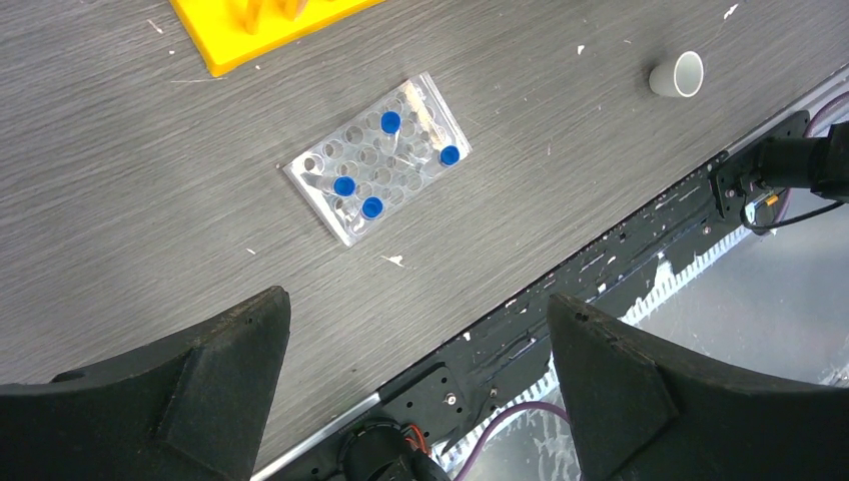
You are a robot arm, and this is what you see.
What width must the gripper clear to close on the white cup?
Somewhere near 5.2cm.
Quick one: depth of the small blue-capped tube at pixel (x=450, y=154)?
I'd estimate 30.1cm.
